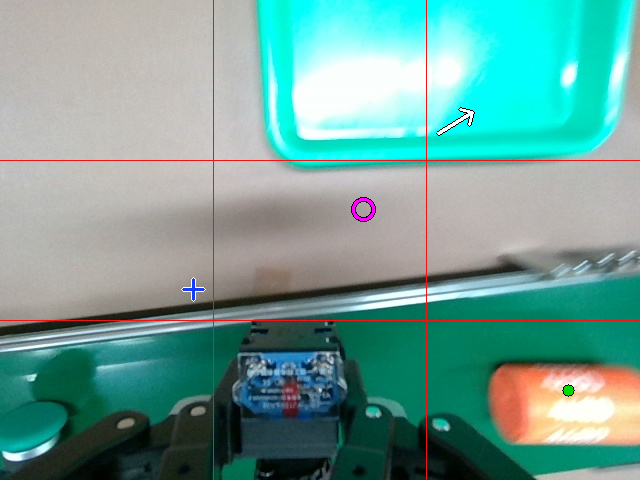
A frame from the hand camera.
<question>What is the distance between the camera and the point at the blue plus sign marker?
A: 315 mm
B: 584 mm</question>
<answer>A: 315 mm</answer>
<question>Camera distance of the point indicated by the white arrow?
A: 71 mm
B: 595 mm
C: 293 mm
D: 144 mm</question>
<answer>C: 293 mm</answer>
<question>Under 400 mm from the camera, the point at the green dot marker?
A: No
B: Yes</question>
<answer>B: Yes</answer>
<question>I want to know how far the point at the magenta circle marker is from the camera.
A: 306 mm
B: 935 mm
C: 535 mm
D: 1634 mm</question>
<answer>A: 306 mm</answer>
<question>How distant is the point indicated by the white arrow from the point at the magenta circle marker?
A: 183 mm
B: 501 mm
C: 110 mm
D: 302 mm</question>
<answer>C: 110 mm</answer>
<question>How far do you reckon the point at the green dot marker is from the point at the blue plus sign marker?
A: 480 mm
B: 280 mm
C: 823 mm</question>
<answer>B: 280 mm</answer>
